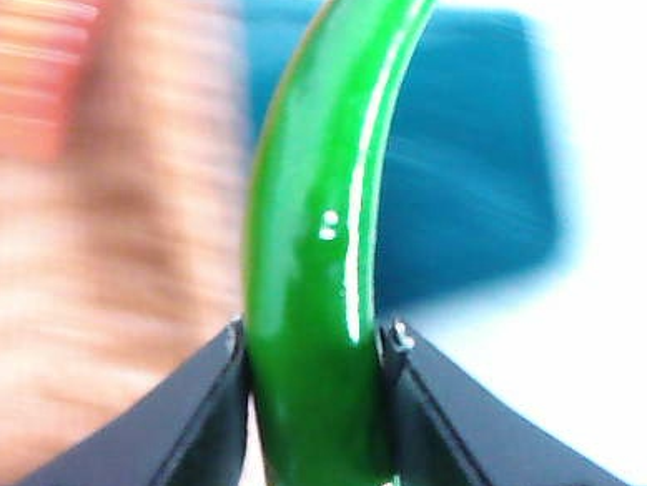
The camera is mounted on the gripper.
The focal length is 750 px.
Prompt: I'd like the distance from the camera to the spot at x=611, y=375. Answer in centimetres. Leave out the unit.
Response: 47.1

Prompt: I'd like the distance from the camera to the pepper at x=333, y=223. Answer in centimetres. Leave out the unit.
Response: 13.2

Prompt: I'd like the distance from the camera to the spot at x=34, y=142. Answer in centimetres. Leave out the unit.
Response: 26.4

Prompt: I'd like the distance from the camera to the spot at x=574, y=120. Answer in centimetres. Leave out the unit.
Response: 47.2

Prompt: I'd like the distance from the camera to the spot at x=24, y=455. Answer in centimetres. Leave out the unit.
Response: 8.8

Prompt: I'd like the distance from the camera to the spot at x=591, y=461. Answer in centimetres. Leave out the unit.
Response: 9.5

